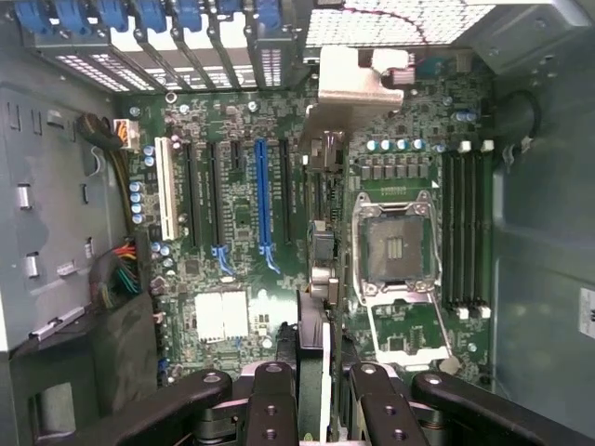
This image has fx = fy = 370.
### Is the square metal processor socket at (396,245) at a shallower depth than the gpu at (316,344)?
no

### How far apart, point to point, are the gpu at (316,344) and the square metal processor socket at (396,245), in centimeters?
21.7 centimeters

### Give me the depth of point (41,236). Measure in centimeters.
21.0 centimeters

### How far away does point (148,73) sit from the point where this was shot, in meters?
0.259 meters

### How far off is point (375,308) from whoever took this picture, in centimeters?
33.3 centimeters

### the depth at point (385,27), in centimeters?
24.1 centimeters

